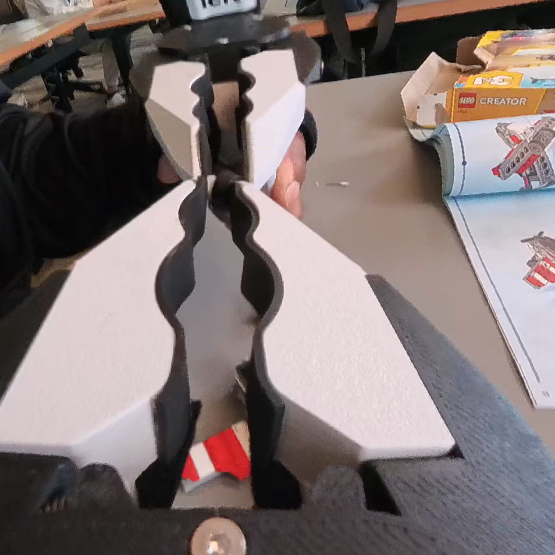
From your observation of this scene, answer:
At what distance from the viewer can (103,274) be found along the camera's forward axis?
0.297 ft

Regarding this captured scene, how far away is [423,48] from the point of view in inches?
43.69

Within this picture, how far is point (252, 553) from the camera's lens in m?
0.054

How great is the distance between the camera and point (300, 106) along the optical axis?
0.188 meters

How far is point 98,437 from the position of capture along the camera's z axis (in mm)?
65

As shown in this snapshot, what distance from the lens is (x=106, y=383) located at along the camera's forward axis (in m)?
0.072

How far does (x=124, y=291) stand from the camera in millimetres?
88

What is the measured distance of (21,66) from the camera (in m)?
1.601

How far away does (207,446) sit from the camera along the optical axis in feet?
0.784
